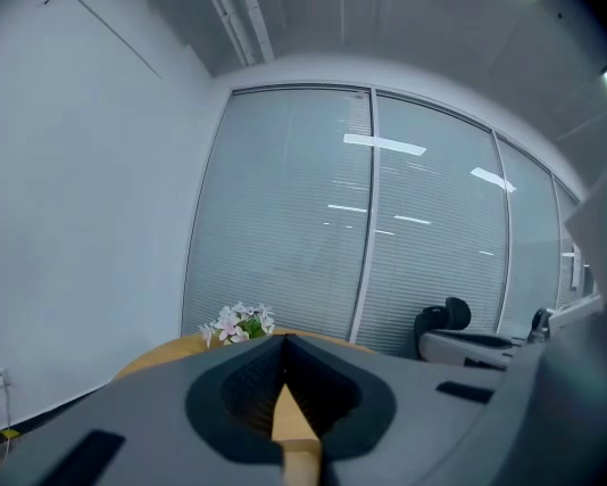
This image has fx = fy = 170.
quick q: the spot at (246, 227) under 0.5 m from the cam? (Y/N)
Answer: N
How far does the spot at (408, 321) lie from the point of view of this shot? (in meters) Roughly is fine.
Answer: 0.83 m
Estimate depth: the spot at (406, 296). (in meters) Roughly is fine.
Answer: 0.84 m
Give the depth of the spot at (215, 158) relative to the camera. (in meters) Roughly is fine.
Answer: 0.95 m
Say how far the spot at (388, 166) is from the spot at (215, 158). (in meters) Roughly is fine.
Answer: 1.03 m
